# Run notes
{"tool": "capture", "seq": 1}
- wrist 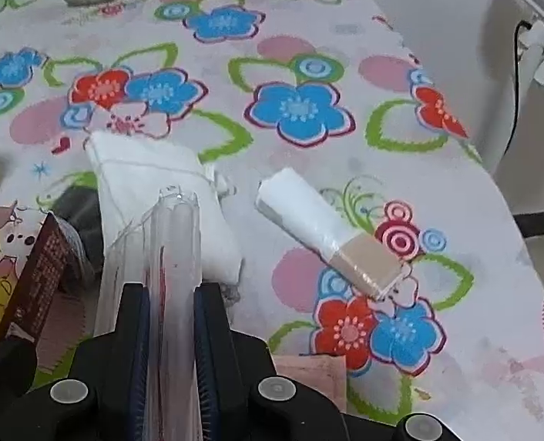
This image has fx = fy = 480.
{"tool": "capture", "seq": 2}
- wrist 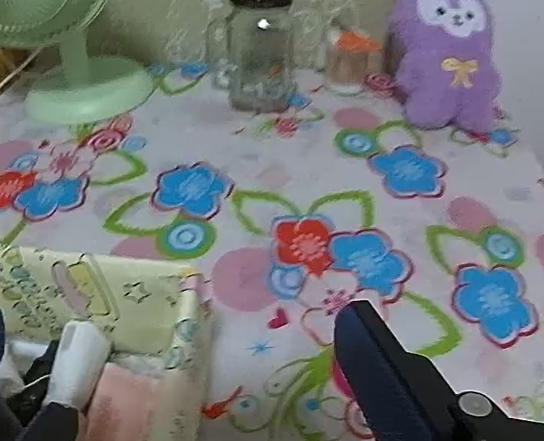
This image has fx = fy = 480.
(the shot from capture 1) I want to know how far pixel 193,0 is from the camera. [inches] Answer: 19.9 in
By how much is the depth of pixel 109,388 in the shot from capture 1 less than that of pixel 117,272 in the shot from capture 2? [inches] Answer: 6.2 in
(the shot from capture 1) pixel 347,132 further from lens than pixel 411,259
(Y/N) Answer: Y
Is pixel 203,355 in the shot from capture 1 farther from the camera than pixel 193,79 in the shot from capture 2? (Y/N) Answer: N
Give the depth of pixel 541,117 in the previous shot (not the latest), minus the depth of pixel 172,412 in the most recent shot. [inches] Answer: 29.1 in
